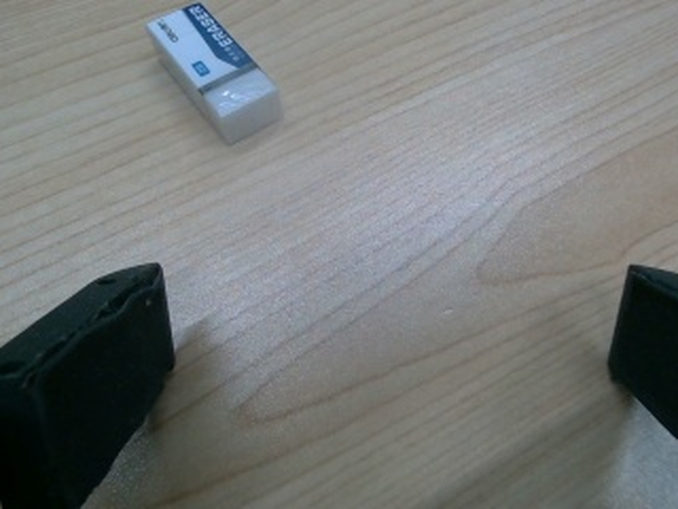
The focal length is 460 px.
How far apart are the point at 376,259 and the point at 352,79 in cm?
5.8

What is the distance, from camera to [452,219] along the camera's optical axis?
113 mm

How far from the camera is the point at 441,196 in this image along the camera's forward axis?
11.6 cm

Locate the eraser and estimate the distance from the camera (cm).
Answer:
(212, 71), 12.0 cm

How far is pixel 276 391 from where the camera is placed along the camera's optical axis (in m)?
0.095

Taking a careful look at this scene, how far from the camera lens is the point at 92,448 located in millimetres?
64

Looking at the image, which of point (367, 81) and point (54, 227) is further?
point (367, 81)

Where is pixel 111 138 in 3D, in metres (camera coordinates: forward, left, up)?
(0.125, 0.062, 0.031)

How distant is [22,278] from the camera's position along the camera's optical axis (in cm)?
10.7

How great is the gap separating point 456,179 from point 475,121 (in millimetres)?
21

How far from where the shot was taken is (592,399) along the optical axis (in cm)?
9.4

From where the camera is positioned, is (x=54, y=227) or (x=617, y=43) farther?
(x=617, y=43)

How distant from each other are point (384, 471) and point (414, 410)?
0.043 ft

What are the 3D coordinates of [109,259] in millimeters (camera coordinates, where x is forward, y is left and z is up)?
(109, 54, -1)

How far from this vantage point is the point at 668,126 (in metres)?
0.126

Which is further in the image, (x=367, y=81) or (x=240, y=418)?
(x=367, y=81)

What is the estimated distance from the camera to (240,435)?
3.61 inches
